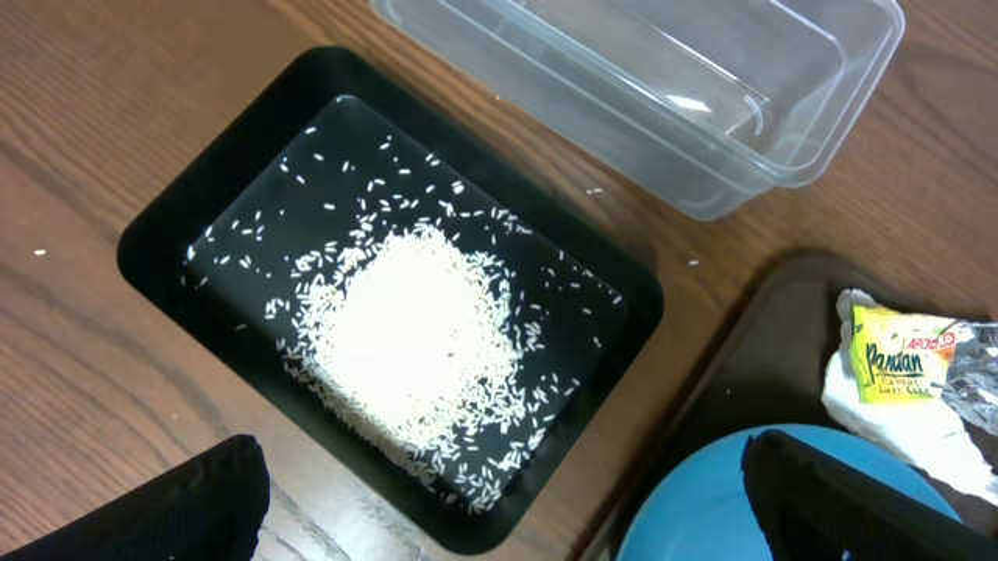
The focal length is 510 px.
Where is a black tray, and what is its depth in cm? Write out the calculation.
Position in the image: (209, 197)
Endpoints: (217, 139), (577, 435)
Size in the image = √((577 - 217)² + (435 - 139)²) = 466 px
True size ≈ 28.0 cm
Depth = focal length × true size / size in the image = 510 × 28.0 / 466 = 30.6 cm
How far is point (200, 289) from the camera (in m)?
0.32
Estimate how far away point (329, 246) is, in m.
0.32
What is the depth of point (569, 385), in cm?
31.3
